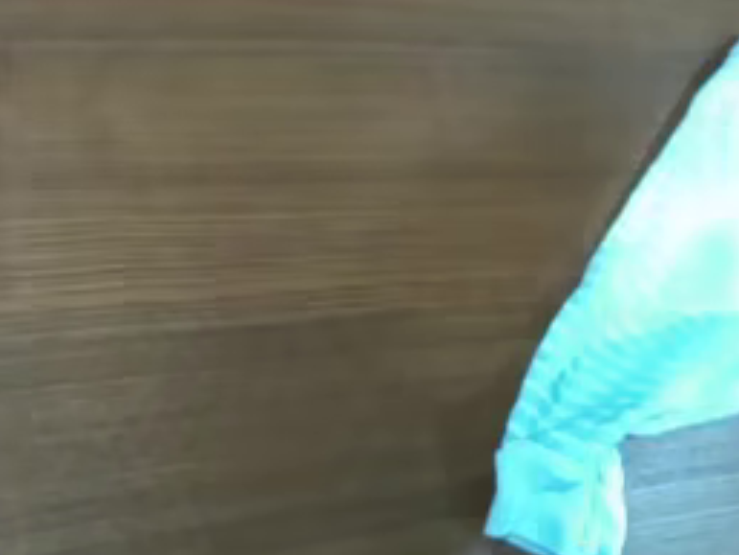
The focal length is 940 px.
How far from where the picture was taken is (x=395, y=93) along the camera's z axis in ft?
1.23

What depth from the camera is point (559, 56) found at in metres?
0.41

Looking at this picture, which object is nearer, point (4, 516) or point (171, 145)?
point (4, 516)

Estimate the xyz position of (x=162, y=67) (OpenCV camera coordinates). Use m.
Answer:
(-0.075, -0.076, 0.341)

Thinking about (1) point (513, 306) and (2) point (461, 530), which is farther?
(1) point (513, 306)

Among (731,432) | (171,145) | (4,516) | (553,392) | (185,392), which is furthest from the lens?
(731,432)

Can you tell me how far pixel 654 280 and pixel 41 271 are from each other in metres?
0.24

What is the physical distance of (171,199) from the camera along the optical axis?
33.0cm

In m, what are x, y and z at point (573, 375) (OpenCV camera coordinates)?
(0.081, 0.039, 0.366)

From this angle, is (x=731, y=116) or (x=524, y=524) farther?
(x=731, y=116)

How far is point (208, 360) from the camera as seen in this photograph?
0.32 metres

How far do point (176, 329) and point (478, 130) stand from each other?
0.497 feet

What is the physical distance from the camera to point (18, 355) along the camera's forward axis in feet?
0.98

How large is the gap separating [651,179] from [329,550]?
21.7 centimetres

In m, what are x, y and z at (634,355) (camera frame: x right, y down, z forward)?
(0.108, 0.032, 0.376)

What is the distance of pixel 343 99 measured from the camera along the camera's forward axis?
0.37 m

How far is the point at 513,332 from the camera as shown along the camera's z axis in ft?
1.21

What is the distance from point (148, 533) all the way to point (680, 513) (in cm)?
21.2

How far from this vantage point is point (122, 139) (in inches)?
12.94

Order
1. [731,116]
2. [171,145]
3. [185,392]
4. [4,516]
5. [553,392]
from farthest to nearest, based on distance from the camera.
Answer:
1. [731,116]
2. [553,392]
3. [171,145]
4. [185,392]
5. [4,516]

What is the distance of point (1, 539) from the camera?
283 millimetres

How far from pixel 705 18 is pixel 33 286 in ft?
1.12

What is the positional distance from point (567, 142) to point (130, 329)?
20.3 centimetres
